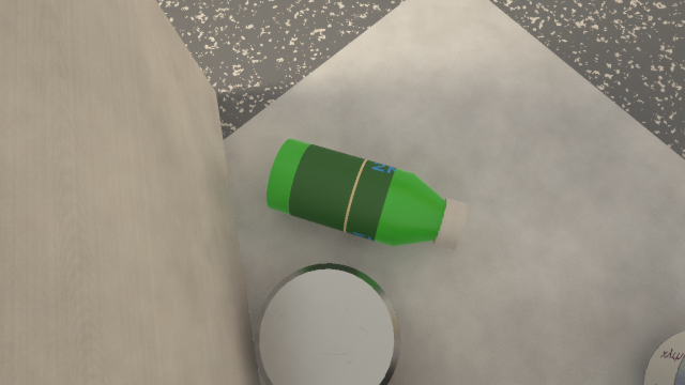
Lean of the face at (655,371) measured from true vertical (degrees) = 0
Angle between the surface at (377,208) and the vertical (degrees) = 67
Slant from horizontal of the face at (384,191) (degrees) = 2
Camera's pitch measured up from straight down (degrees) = 17
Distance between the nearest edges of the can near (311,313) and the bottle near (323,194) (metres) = 0.02
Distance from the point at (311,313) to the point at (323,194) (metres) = 0.07
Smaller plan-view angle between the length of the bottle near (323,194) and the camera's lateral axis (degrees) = 18
